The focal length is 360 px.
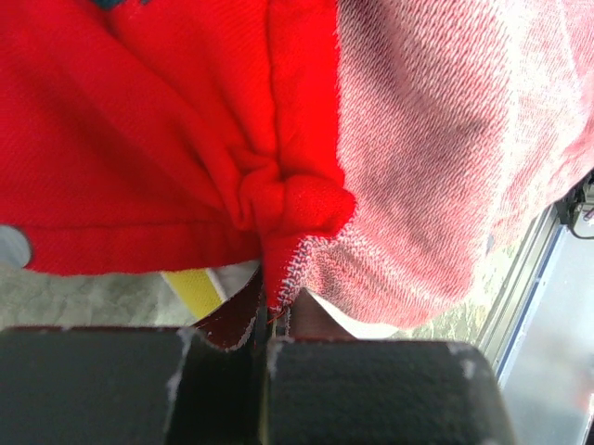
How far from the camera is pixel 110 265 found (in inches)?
5.15

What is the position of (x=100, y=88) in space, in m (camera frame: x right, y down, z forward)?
(-0.057, -0.040, 0.106)

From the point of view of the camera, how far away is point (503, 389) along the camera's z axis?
417 millimetres

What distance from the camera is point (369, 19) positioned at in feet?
0.32

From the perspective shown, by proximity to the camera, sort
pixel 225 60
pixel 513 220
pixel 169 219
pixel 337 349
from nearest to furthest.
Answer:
pixel 337 349 → pixel 225 60 → pixel 169 219 → pixel 513 220

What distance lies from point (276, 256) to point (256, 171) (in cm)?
2.7

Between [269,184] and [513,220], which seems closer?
[269,184]

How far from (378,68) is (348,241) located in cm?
5.2

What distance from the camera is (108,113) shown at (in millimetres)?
109

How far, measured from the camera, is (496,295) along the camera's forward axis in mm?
378

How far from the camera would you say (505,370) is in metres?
0.41

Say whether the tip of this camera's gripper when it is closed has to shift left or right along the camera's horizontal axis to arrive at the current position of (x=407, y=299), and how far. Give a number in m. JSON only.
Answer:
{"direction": "right", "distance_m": 0.045}

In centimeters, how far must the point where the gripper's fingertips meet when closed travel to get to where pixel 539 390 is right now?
53.0

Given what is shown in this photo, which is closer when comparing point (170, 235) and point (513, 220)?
point (170, 235)

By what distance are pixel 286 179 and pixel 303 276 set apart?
1.22 inches

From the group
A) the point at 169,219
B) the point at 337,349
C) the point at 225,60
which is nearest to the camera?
the point at 337,349

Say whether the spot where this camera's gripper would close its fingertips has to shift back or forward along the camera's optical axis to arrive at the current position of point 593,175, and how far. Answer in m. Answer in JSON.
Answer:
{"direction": "forward", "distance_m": 0.318}

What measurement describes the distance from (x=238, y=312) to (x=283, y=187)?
0.04 meters

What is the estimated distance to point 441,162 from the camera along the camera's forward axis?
0.352 feet

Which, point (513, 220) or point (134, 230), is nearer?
point (134, 230)

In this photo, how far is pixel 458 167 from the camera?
0.345 feet

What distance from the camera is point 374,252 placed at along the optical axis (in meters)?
0.12

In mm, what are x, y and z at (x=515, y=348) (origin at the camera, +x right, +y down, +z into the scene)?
(259, 145, 423)

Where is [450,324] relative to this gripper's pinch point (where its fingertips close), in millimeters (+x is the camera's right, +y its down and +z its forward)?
(147, 72, 179)

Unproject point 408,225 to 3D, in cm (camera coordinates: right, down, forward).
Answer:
(3.7, 0.0, 12.0)

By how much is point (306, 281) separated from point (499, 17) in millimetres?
86
